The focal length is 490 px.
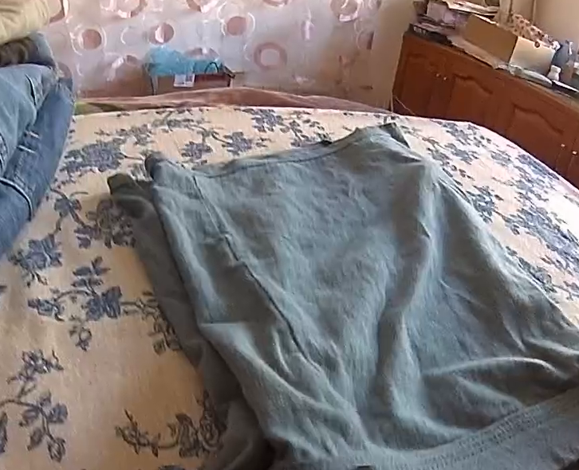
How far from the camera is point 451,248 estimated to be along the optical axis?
10.57 inches

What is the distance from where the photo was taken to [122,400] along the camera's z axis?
16.7 centimetres

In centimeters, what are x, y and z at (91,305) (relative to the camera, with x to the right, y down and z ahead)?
(-9.1, 3.0, 21.1)

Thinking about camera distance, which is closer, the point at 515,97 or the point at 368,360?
the point at 368,360

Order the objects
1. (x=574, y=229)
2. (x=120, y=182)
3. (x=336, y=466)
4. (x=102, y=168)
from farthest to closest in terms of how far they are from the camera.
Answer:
(x=574, y=229), (x=102, y=168), (x=120, y=182), (x=336, y=466)

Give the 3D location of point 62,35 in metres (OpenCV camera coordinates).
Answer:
(-0.909, -0.889, 1.784)

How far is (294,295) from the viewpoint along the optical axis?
0.214 metres

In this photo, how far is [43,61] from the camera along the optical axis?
328 mm

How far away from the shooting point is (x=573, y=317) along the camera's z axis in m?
0.265

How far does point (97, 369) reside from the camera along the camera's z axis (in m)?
0.178

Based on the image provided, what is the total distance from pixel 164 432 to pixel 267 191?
6.95 inches

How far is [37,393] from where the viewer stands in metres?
0.162

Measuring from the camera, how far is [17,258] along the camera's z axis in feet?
0.769

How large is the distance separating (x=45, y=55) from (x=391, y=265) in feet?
0.995

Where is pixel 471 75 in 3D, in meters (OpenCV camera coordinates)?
(0.745, -0.699, 1.880)

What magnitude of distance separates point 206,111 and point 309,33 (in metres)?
1.852

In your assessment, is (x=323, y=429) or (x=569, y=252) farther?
(x=569, y=252)

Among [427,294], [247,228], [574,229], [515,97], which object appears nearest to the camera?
[427,294]

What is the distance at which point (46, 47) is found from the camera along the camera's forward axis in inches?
13.56

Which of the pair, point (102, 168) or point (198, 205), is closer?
point (198, 205)

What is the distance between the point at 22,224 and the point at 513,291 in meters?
0.269

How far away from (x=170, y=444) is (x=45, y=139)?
0.235 meters

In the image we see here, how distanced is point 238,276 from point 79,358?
79 millimetres
